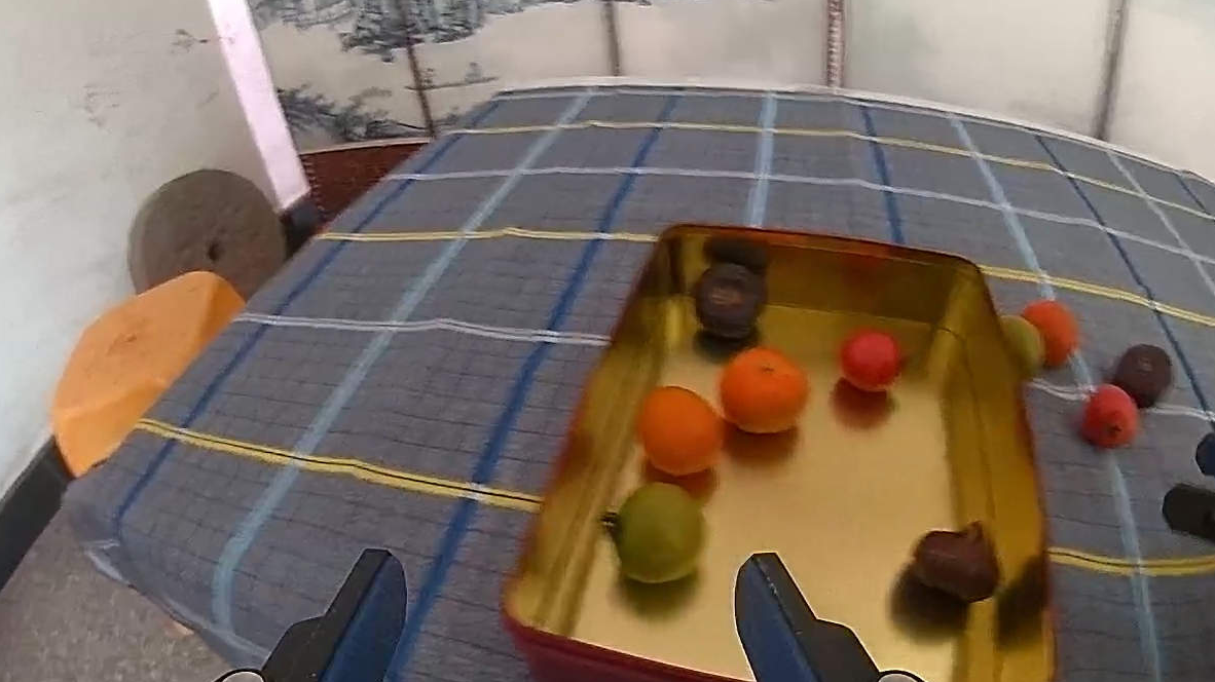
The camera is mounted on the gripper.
Tell me how far into the scene the red fruit at pixel x=1109, y=420 sits, measured from the camera. In centimetres, please.
About 22.2 cm.

Tell me the width of the green fruit at pixel x=658, y=532 in the real world. In centimetres, please.
About 3.3 cm.

Identify whichever of the grey checked cloth and the green fruit at pixel x=658, y=532 lies farther from the camera.
The grey checked cloth.

